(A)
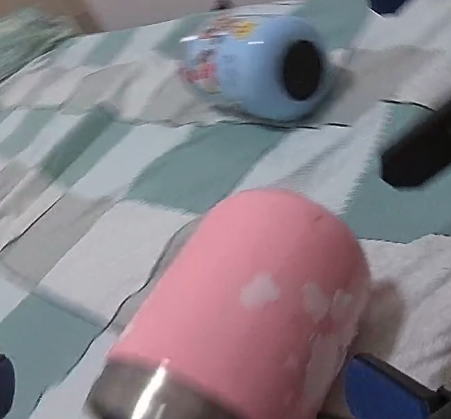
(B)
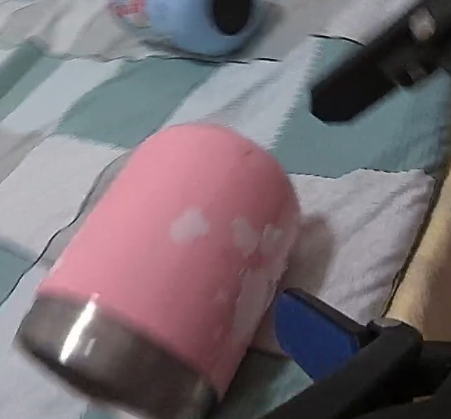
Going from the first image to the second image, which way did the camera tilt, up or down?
Down
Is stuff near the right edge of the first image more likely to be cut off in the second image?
No
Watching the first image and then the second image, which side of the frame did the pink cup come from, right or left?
Right
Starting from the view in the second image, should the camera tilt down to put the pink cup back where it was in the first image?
No
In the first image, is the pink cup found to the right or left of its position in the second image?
Right
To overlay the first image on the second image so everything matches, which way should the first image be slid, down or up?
Up
